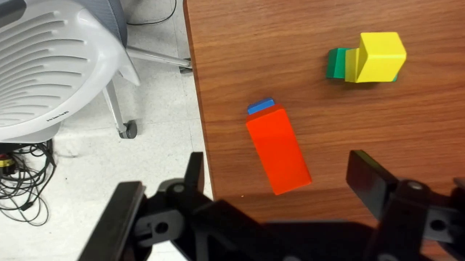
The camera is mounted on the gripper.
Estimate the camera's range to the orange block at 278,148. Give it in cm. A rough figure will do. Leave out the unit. 18
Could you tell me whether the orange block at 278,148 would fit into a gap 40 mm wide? Yes
